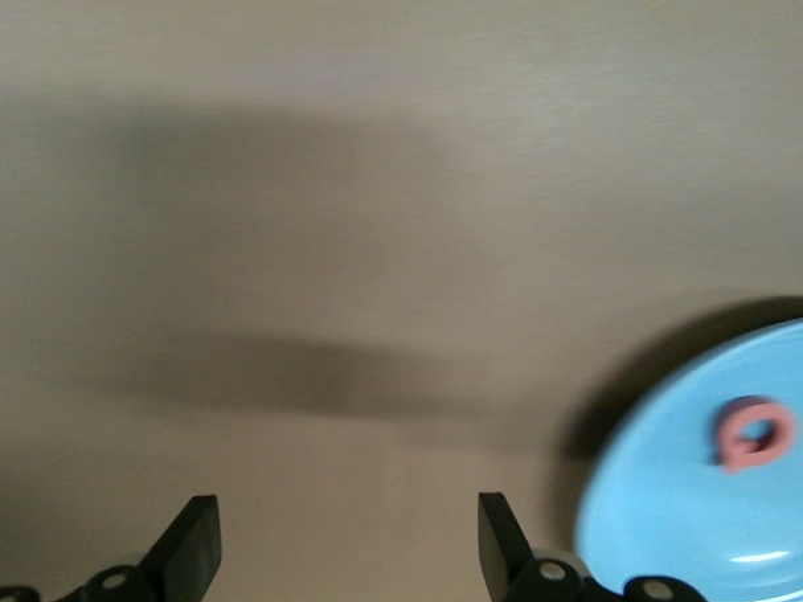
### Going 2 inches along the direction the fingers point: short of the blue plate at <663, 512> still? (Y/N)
Y

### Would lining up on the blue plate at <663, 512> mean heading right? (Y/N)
Y

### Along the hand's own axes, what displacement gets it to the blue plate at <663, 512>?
5.8 inches to the right, 1.7 inches down, 3.0 inches forward

